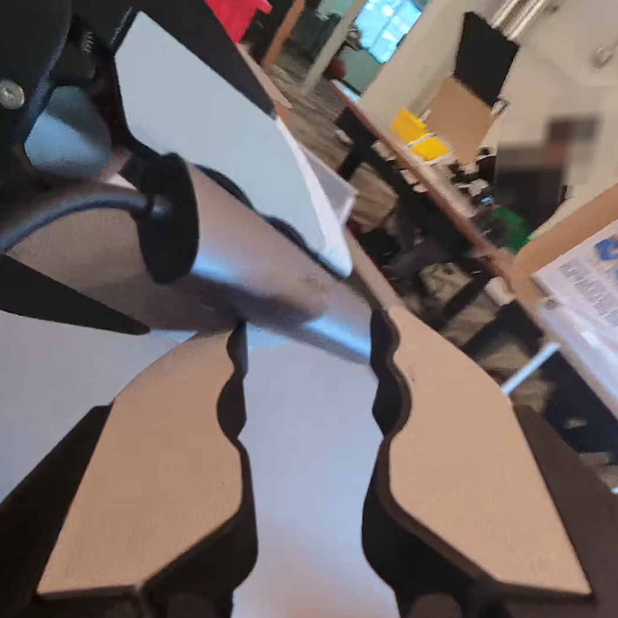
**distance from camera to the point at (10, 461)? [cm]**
about 21.0cm

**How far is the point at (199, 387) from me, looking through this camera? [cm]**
about 9.7cm

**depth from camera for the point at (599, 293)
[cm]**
about 45.5cm

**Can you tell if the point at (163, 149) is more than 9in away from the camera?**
no

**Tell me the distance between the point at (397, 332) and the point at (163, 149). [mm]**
about 77mm

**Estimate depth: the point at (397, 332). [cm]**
about 11.6cm

